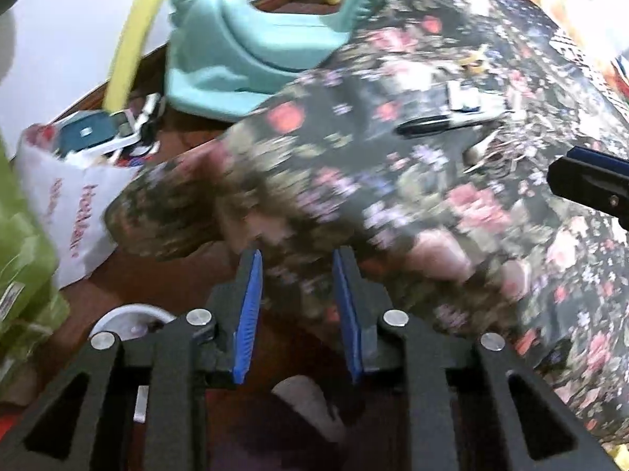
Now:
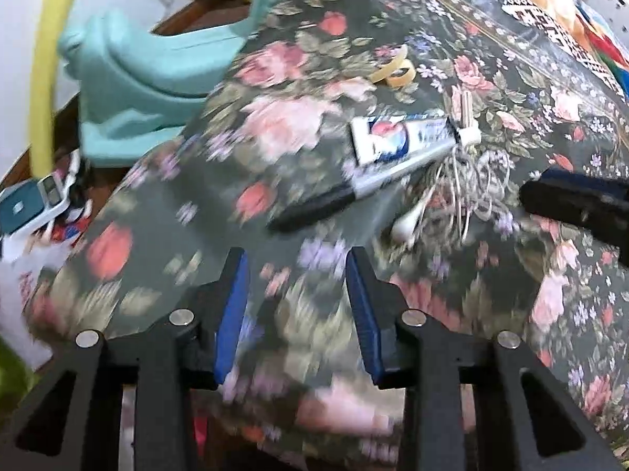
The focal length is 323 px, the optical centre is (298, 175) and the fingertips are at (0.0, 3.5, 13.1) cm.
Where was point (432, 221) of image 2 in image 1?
[492, 156]
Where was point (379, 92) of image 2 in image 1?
[464, 71]
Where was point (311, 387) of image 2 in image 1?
[422, 228]
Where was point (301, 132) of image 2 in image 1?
[419, 80]
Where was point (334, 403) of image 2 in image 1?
[438, 241]
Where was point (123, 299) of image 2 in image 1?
[298, 148]
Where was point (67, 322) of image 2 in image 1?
[240, 158]
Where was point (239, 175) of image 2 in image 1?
[381, 93]
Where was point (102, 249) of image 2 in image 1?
[280, 115]
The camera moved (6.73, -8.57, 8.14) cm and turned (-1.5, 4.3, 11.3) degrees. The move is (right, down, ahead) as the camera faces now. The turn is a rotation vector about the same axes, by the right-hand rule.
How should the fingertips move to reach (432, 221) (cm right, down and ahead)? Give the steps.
Match in image 1: (492, 156)
Lens distortion: too large to triangulate
Estimated depth ≈ 19.6 cm
Right of the camera ≈ 8.7 cm
Down from the camera ≈ 3.0 cm
Offset = (right, down, depth) − fingertips = (8.7, 3.0, 19.6) − (0.0, 3.5, 13.1) = (8.7, -0.5, 6.5) cm
Between the fingers? no
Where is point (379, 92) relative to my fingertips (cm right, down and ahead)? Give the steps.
Match in image 1: (464, 71)
Lens distortion: too large to triangulate
Estimated depth ≈ 21.7 cm
Right of the camera ≈ 5.7 cm
Down from the camera ≈ -5.9 cm
Offset = (right, down, depth) − fingertips = (5.7, -5.9, 21.7) − (0.0, 3.5, 13.1) = (5.7, -9.4, 8.6) cm
Between the fingers? no
